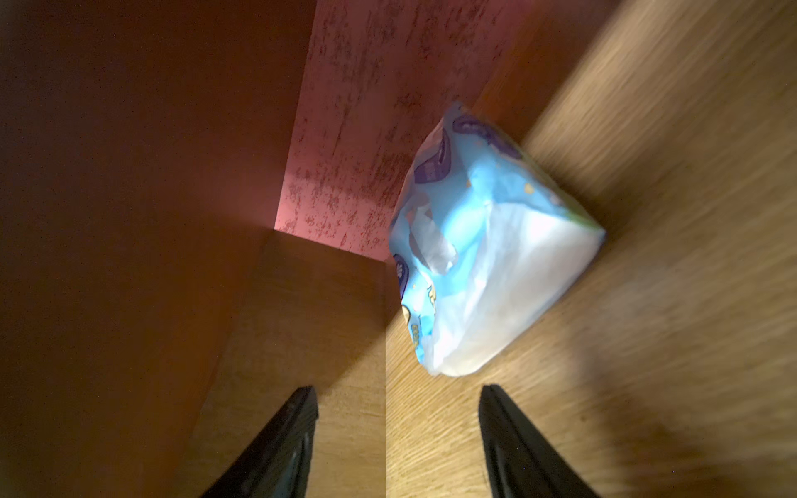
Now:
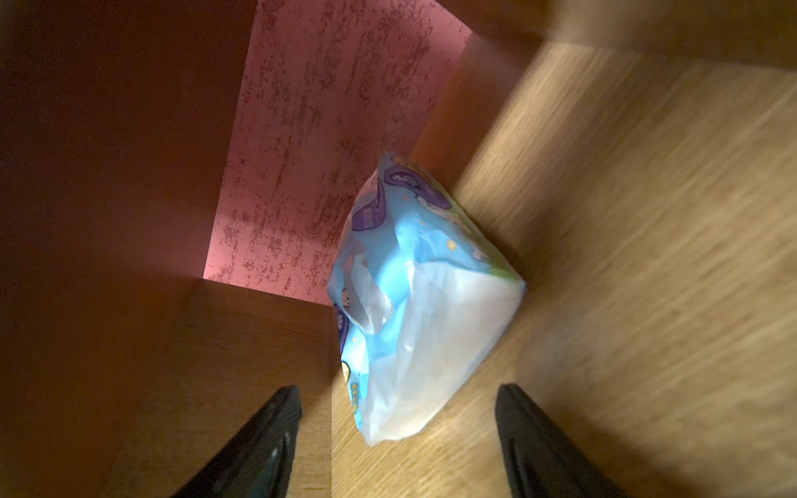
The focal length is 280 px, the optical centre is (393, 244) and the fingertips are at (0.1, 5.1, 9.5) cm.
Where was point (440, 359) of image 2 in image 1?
[506, 301]
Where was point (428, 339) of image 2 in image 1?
[498, 279]
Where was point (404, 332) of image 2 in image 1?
[476, 270]
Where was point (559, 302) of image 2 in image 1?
[643, 251]
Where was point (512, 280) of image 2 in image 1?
[590, 227]
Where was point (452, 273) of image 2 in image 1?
[528, 216]
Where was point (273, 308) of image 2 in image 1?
[333, 259]
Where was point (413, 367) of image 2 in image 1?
[480, 306]
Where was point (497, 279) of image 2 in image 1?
[575, 225]
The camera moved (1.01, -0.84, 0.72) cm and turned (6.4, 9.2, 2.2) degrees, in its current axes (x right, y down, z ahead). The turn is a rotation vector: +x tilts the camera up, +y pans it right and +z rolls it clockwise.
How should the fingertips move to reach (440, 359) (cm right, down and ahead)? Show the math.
Same point in image 1: (506, 301)
Lens distortion: small, but non-square pixels can throw off triangulation
Depth ≈ 10.5 cm
Right of the camera ≈ 1.8 cm
Down from the camera ≈ 4.0 cm
From the fingertips = (right, down, depth) - fingertips = (1.8, 4.0, 10.5) - (0.1, 5.1, 9.5) = (1.7, -1.1, 1.0) cm
Is that point where the fingertips would close? maybe
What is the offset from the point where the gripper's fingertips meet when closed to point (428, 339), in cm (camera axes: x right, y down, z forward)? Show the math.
Same point in image 1: (498, 279)
Lens distortion: small, but non-square pixels can throw off triangulation
Depth ≈ 10.1 cm
Right of the camera ≈ 1.3 cm
Down from the camera ≈ 3.2 cm
From the fingertips = (right, down, depth) - fingertips = (1.3, 3.2, 10.1) - (0.1, 5.1, 9.5) = (1.2, -1.9, 0.6) cm
Is that point where the fingertips would close? maybe
